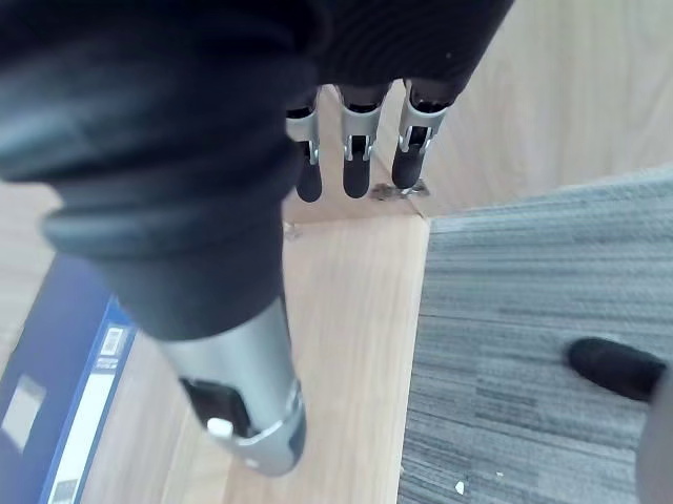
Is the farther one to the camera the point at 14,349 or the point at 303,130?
the point at 14,349

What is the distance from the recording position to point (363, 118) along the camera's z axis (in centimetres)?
13.8

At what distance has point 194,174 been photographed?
0.140 feet

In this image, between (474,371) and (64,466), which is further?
(474,371)

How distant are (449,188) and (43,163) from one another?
0.594m

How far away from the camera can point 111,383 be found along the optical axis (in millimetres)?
313

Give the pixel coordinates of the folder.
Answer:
(53,404)

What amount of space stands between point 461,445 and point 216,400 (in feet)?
2.005

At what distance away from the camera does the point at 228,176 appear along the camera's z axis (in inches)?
1.81

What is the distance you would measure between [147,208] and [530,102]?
482 mm

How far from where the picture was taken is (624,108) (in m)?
0.384

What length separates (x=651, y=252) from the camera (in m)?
0.483

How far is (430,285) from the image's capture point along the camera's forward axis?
2.187 ft

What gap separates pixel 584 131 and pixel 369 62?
0.511 meters

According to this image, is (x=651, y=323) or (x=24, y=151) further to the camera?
(x=651, y=323)

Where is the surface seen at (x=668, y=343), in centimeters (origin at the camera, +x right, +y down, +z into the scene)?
(48.3, 11.1, 44.0)

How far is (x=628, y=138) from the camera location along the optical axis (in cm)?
42.6

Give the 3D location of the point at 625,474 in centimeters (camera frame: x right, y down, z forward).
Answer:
(40.8, 28.5, 42.3)
